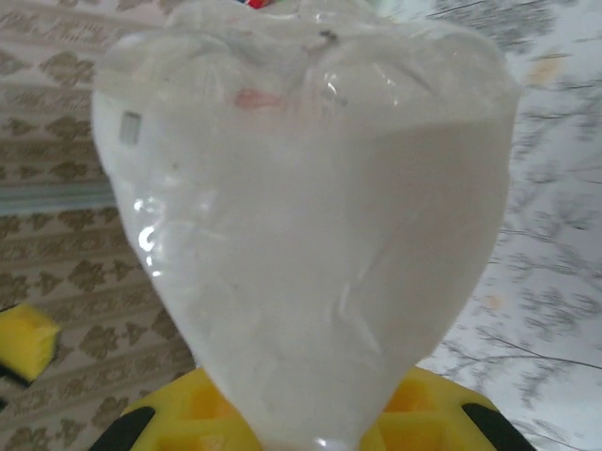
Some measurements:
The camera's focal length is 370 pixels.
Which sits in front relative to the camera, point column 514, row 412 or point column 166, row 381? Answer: Point column 514, row 412.
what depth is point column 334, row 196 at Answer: About 6.6 centimetres.
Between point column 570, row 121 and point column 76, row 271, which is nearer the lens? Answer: Point column 570, row 121.
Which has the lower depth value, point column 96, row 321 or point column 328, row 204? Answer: Point column 328, row 204.
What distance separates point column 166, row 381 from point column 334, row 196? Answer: About 83.0 centimetres.
